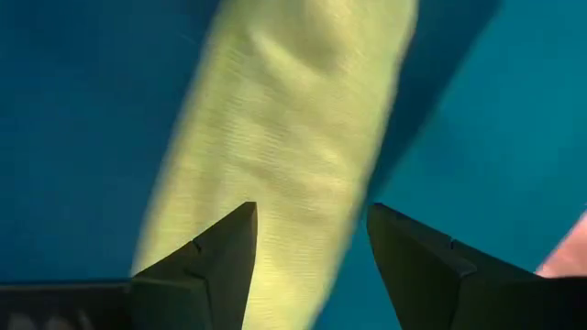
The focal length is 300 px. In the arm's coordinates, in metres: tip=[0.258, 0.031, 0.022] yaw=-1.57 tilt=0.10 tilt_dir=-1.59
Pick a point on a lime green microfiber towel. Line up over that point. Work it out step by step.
Lime green microfiber towel: pixel (285, 146)
Going straight down, the gripper lands at: (311, 186)
Offset right in the image: about -0.012 m
Offset up in the image: about 0.019 m
Image right, in the arm's axes = (cos(yaw), sin(yaw)) = (cos(-1.57), sin(-1.57)) = (0.001, -1.000)
Image up, in the arm's axes = (-sin(yaw), cos(yaw)) = (1.000, 0.001)
Move = offset right * image right + offset up * image up = -0.012 * (0.001, -1.000) + 0.019 * (1.000, 0.001) = (0.019, 0.012) m
Goal = tip + move = (0.258, 0.031) + (0.019, 0.012) = (0.277, 0.043) m
Length of the move = sqrt(0.019^2 + 0.012^2) = 0.022 m
Lined up to begin with (within 0.02 m)? 0.022 >= 0.02, so no
